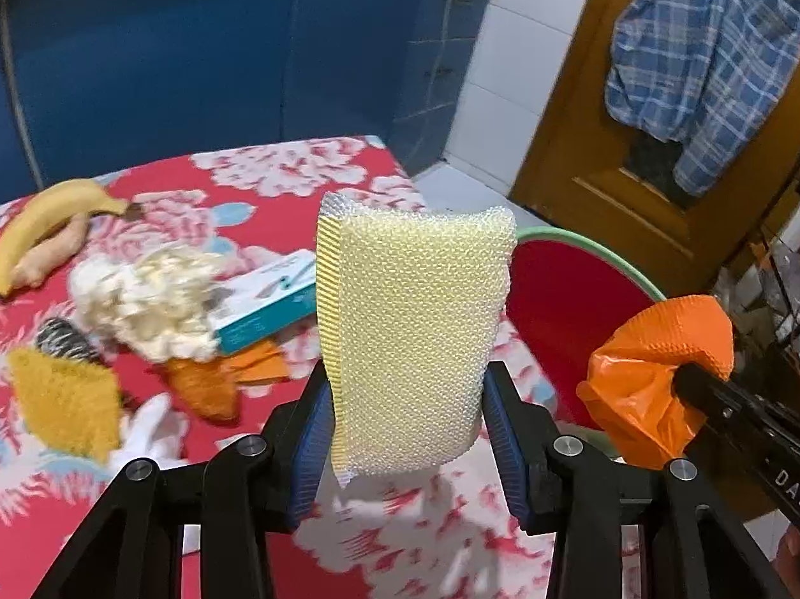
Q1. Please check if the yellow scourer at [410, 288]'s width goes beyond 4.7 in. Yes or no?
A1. No

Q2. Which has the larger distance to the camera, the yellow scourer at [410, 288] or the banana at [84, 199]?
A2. The banana

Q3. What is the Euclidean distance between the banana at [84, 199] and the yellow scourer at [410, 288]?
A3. 33.0 cm

